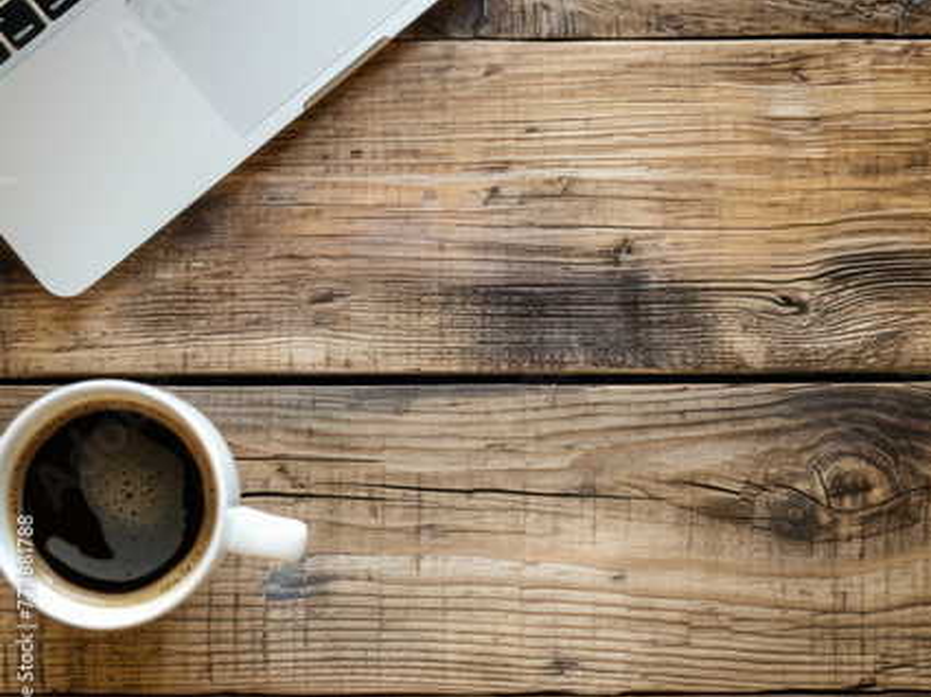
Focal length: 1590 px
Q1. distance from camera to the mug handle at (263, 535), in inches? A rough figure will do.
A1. roughly 24 inches

